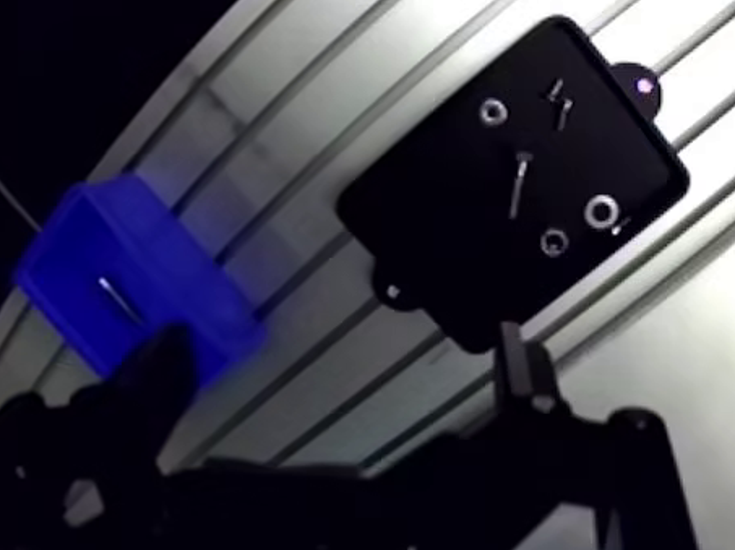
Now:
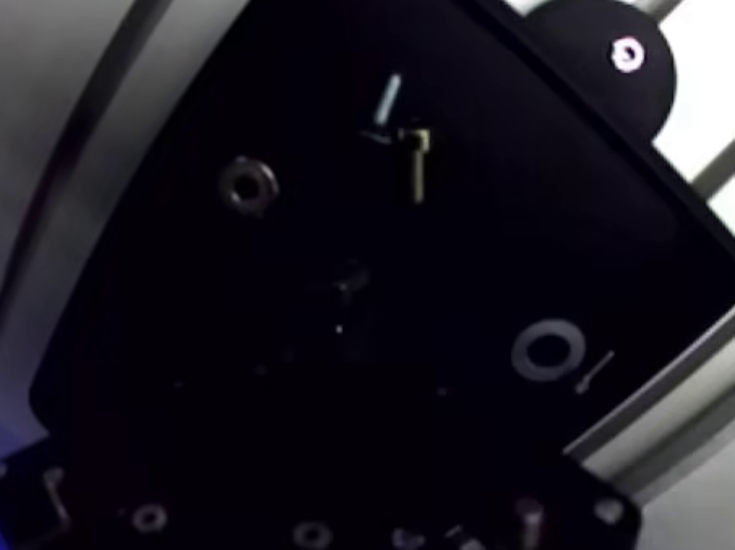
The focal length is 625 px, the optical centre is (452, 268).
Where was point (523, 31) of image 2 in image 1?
[610, 69]
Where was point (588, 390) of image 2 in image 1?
[617, 233]
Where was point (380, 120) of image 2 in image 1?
[554, 93]
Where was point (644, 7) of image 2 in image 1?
[654, 71]
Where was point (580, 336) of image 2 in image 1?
[616, 207]
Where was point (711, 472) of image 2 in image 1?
[677, 309]
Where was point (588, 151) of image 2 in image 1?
[627, 123]
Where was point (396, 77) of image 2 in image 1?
[560, 79]
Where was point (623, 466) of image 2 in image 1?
[630, 301]
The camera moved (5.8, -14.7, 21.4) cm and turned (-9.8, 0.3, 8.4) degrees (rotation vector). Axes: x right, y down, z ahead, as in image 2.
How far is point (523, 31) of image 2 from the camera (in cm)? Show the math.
In image 1: (610, 69)
Lens distortion: too large to triangulate
Estimated depth: about 12.7 cm
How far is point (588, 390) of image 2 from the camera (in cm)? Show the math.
In image 1: (617, 233)
Lens distortion: small
Corrected for the turn = (617, 233) rotated by (9.8, -0.3, -8.4) degrees = (603, 100)
Parallax in y = 100 - 390 = -290 px
Pixels from centre = 100 - 268 = -168 px
Depth = (focal length * move down - pixels from centre * move ahead) / parallax = (625 * (-14.7) - (-168) * 21.4) / (-290) = (-9187.5 - (-3595.2)) / (-290) = -5592.3 / (-290) = 19.3 cm
